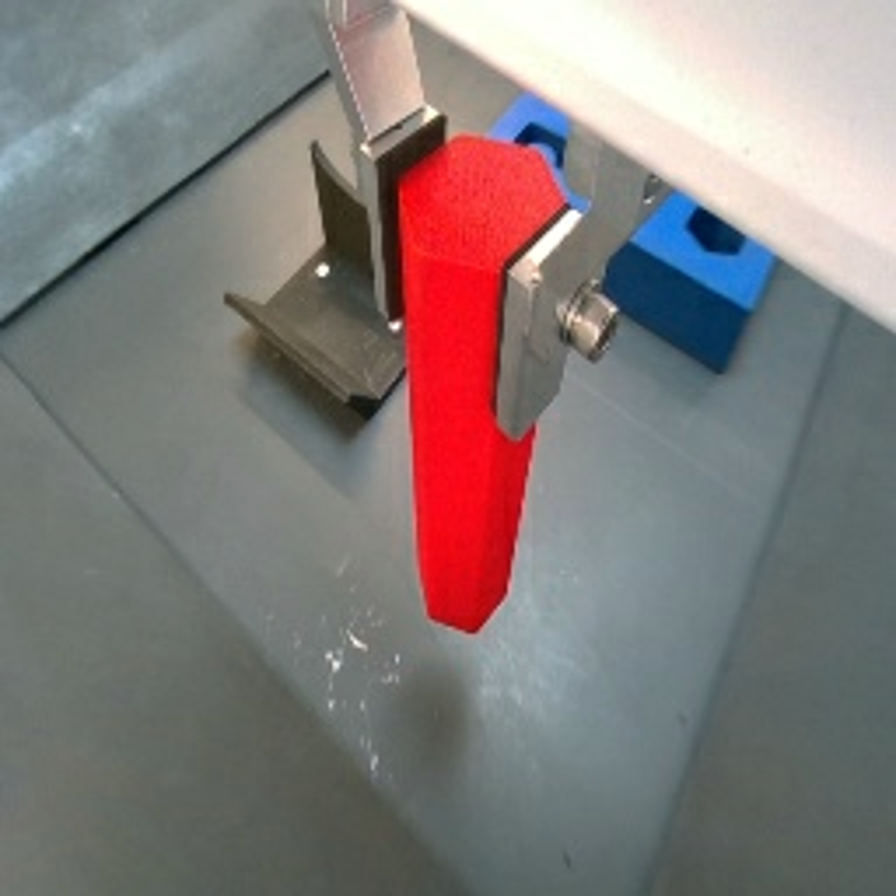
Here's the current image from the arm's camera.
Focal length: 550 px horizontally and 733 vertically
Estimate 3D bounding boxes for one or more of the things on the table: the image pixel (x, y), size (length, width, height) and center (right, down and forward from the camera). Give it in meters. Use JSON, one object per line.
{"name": "black plastic holder", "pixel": [323, 320], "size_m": [0.121, 0.107, 0.054], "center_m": [-0.082, -0.080, 0.398]}

